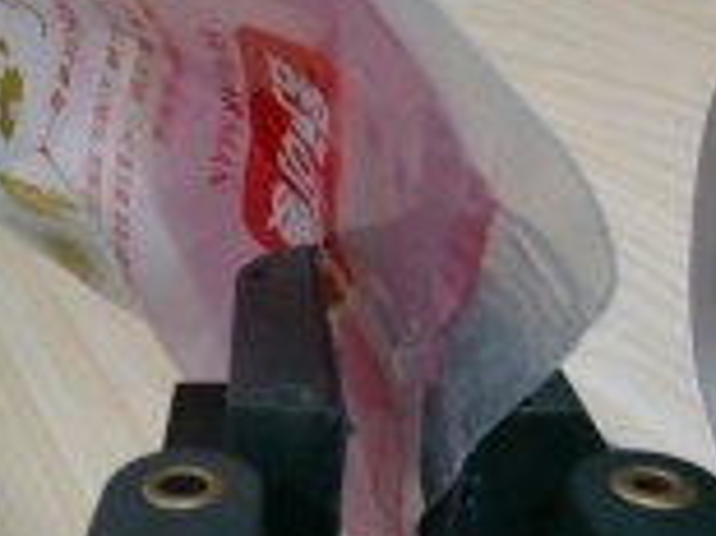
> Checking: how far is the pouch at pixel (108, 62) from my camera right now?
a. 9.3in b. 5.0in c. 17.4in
b
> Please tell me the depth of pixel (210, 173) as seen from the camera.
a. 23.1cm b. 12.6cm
b
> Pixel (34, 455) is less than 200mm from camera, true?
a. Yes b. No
b
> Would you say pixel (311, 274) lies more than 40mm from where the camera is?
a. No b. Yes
b
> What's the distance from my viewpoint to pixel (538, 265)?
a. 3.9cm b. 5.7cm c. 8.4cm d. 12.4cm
c
